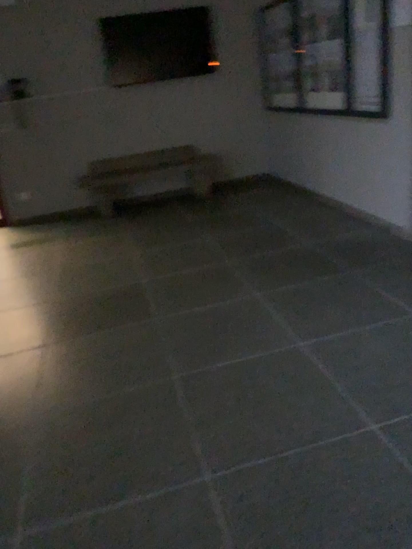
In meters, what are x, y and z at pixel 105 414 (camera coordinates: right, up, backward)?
(-0.47, -0.68, -2.15)

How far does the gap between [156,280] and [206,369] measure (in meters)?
1.26

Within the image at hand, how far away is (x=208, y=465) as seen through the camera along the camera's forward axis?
5.80 feet

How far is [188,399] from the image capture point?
7.08ft

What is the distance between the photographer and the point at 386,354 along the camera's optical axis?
226 centimetres

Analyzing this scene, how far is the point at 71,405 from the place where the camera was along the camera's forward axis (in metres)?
2.25

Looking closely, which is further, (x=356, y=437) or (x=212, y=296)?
(x=212, y=296)

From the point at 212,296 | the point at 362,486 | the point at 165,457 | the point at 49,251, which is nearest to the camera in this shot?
the point at 362,486

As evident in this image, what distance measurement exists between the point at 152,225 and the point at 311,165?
1793 mm

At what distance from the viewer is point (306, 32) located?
4.36 meters

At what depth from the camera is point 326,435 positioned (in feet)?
5.99

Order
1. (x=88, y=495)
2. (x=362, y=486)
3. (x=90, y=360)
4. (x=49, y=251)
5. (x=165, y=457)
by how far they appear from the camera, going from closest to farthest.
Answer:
(x=362, y=486) < (x=88, y=495) < (x=165, y=457) < (x=90, y=360) < (x=49, y=251)

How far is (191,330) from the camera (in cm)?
274

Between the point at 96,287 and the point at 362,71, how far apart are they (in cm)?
269

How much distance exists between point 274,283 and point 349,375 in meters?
1.13

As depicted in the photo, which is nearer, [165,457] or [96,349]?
[165,457]

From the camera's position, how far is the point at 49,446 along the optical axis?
6.57 ft

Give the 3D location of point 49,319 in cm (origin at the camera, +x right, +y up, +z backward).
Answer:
(-107, -35, -315)

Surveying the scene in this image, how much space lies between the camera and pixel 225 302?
3008 mm

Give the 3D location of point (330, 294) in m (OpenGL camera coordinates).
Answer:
(0.80, -0.16, -2.92)

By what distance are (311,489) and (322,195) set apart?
3636mm

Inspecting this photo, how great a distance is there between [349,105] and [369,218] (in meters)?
0.98

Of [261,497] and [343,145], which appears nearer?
[261,497]
